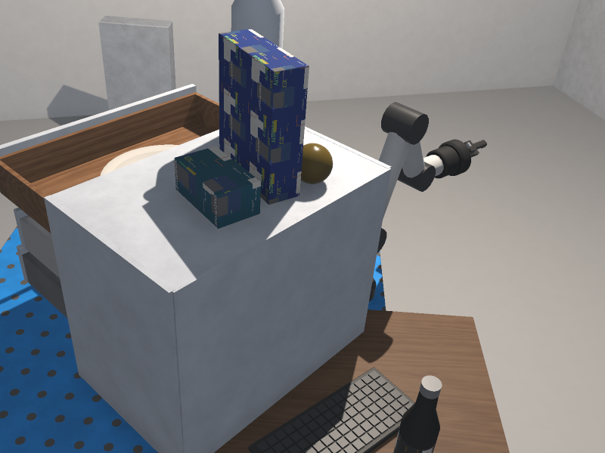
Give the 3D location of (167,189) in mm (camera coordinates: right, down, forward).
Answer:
(-215, -59, 1018)

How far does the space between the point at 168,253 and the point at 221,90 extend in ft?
0.987

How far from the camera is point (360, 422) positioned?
113.5cm

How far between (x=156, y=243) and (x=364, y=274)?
0.466 m

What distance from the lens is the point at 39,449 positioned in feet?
3.502

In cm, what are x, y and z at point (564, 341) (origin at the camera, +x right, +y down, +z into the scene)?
(101.1, 44.5, 247.0)

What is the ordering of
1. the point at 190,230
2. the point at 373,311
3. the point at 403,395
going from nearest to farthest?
1. the point at 190,230
2. the point at 403,395
3. the point at 373,311

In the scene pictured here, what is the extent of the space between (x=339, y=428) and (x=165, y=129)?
0.709 metres

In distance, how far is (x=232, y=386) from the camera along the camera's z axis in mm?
1034

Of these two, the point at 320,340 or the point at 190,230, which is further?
the point at 320,340

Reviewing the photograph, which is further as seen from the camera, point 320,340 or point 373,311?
point 373,311

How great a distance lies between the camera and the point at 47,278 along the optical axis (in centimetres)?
116.0

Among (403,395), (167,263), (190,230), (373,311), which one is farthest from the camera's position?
(373,311)

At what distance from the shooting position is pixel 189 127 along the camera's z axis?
4.584 feet

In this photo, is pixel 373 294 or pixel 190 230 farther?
pixel 373 294

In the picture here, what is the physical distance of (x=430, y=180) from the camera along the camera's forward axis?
1.457m

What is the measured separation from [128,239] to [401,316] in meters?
0.695

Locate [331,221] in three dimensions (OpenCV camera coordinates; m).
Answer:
(0.047, -0.008, 1.043)

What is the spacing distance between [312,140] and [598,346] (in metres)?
1.804

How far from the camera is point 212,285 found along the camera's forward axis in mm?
875

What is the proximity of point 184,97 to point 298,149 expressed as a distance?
1.611 ft

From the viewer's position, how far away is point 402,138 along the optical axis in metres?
1.252

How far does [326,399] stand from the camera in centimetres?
117.6
